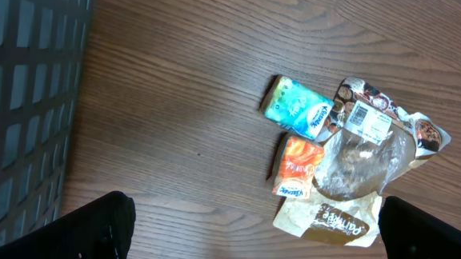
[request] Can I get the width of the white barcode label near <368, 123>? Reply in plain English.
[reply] That'd be about 4.8 cm.
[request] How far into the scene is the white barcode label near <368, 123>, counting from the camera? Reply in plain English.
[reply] Roughly 32.4 cm.
